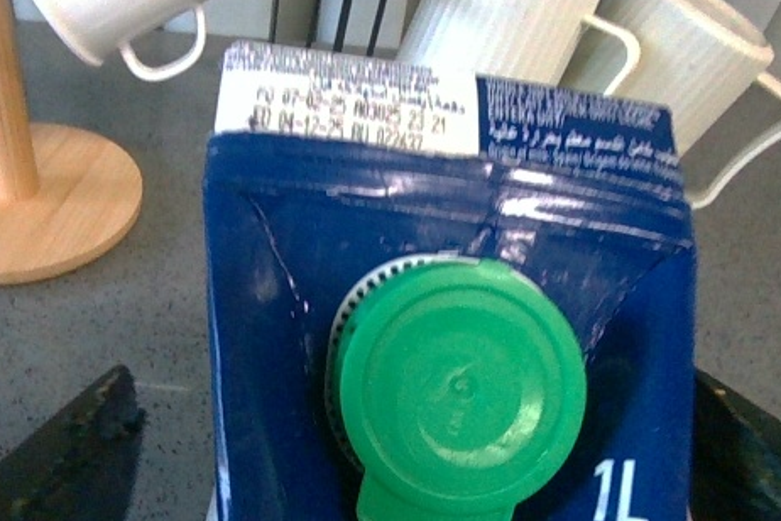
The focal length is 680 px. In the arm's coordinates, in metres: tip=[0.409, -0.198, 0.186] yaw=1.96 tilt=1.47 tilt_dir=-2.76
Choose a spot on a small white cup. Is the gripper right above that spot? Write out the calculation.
Small white cup: at (705, 53)
Where the gripper would land: (390, 375)
Error right in the picture ≈ 0.162 m
Error up in the picture ≈ 0.223 m
Picture right, in the arm's axes = (cos(yaw), sin(yaw)) = (cos(1.96), sin(1.96)) = (-0.379, 0.925)
Picture up, in the arm's axes = (-sin(yaw), cos(yaw)) = (-0.925, -0.379)
Move = error right * picture right + error up * picture up = 0.162 * (-0.379, 0.925) + 0.223 * (-0.925, -0.379) = (-0.268, 0.065) m
New position = tip + move = (0.409, -0.198) + (-0.268, 0.065) = (0.141, -0.133) m
Distance to move = sqrt((-0.268)^2 + 0.065^2) = 0.276 m
Lined up (within 0.02 m)? 0.276 >= 0.02, so no
